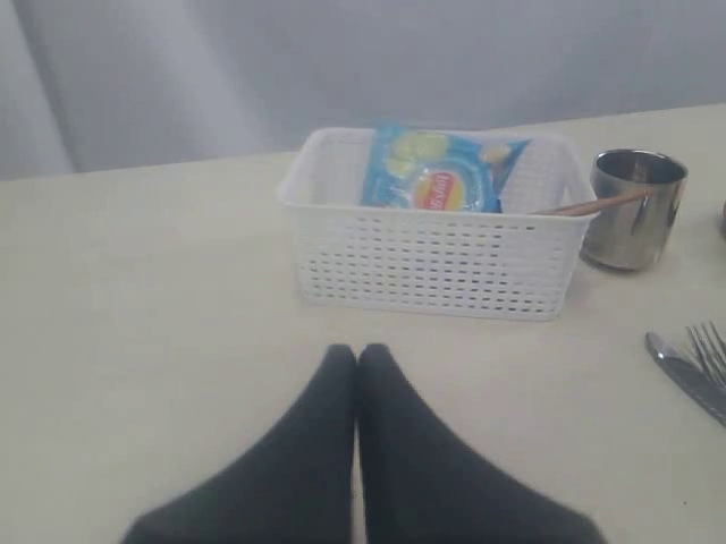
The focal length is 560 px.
- the point at (293, 40) z distance from camera (mm): 649
- camera range to the basket at (436, 265) (mm): 392
- depth of the point at (226, 401) (mm): 357
- distance camera to the point at (464, 124) (mm): 761
- the point at (410, 120) depth (mm): 739
- range to the point at (683, 171) (mm): 421
- the point at (84, 92) ↔ the basket at (436, 265) distance (mm): 471
- farthest of the point at (84, 92) and the point at (115, 397): point at (84, 92)
